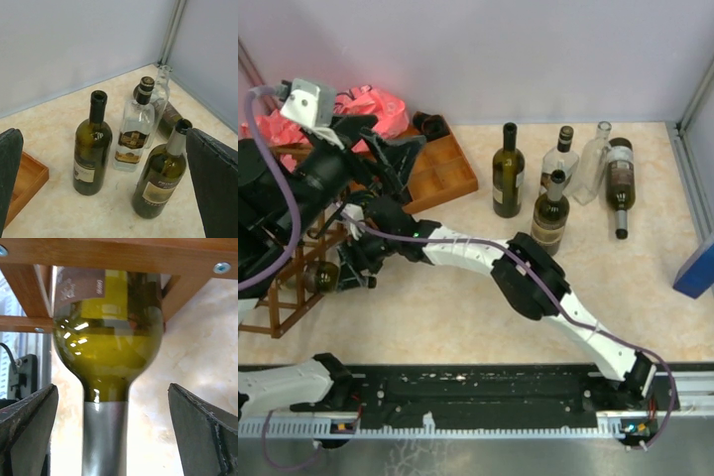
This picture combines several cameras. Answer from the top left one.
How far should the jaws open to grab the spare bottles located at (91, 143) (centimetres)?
That'd be about 7.0 centimetres.

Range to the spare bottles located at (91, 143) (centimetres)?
Maybe 54.2 centimetres.

